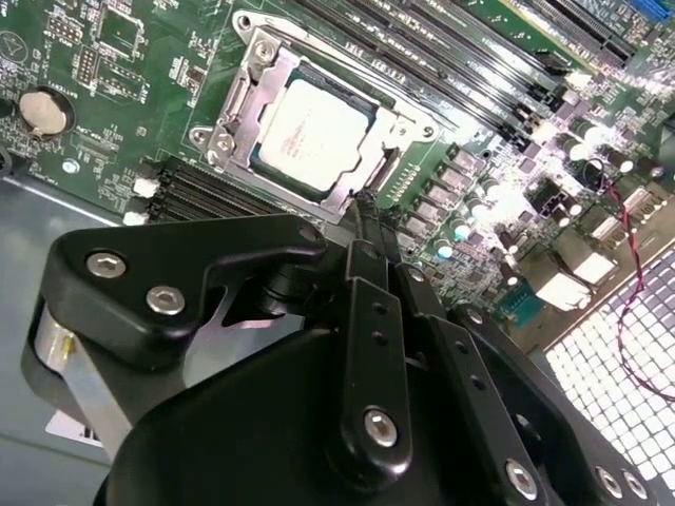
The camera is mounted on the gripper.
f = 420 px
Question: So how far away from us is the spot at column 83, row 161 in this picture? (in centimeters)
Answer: about 20.8 cm

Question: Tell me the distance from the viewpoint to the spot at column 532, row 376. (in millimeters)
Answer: about 101 mm

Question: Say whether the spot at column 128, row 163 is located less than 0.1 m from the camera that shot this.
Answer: no

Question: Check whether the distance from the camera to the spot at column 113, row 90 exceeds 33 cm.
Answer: no

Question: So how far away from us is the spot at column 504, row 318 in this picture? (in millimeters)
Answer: about 259 mm

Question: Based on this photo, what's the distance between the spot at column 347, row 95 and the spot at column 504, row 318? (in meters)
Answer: about 0.167 m

